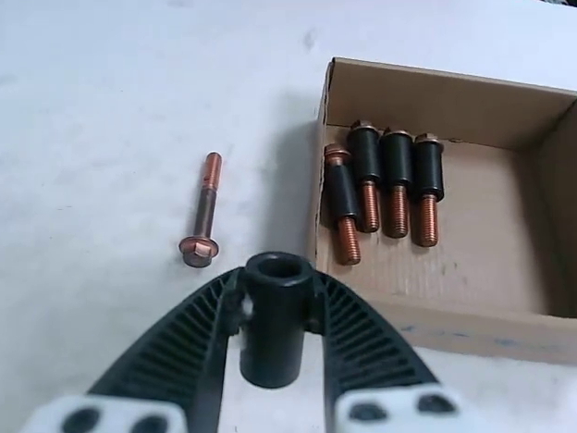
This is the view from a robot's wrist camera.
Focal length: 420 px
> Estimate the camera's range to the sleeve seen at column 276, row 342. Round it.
About 13 centimeters.
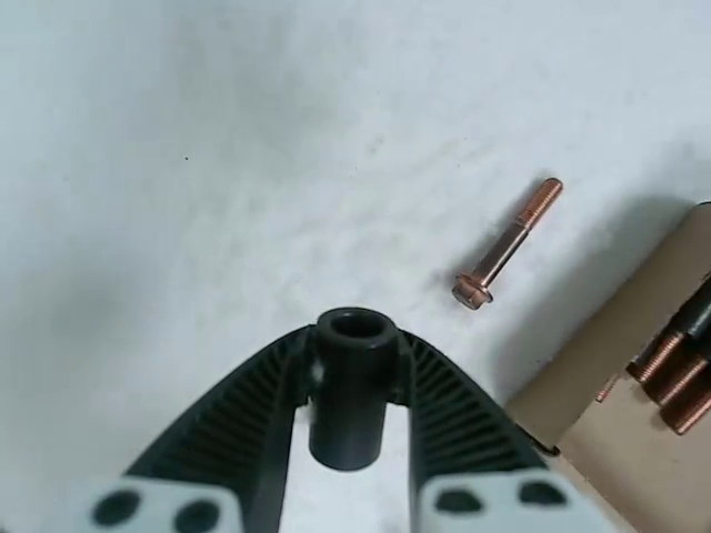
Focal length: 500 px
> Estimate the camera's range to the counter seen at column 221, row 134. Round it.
About 23 centimeters.
